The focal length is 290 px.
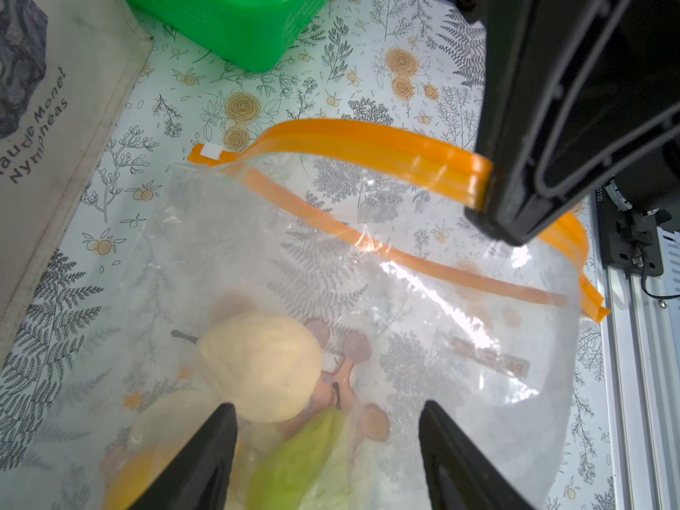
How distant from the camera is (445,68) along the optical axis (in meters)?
0.40

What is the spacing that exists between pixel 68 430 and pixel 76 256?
131mm

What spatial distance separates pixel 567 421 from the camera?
0.29 m

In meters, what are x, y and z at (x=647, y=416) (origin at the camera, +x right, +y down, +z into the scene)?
(0.312, 0.154, 0.311)

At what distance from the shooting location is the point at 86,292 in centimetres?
23.3

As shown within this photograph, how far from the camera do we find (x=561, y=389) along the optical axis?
28.3 centimetres

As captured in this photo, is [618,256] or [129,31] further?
[618,256]

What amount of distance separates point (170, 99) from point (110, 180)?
0.10 m

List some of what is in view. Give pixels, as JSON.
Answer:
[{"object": "orange strip", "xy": [352, 142]}, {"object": "zip-top bag", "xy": [442, 309]}, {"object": "pale round fruit", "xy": [260, 366]}]

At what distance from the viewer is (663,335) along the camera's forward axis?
344 millimetres

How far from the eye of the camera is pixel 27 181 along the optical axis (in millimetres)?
204

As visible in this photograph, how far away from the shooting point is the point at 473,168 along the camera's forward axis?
0.259ft

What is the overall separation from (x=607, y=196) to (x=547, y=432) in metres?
0.29

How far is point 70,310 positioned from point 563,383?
1.463 feet

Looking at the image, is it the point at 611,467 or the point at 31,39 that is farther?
the point at 611,467

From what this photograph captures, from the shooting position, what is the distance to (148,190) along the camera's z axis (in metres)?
0.27

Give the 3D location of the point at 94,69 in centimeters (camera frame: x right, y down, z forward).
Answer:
(-22.6, -15.9, 24.8)

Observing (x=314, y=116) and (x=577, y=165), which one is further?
(x=314, y=116)
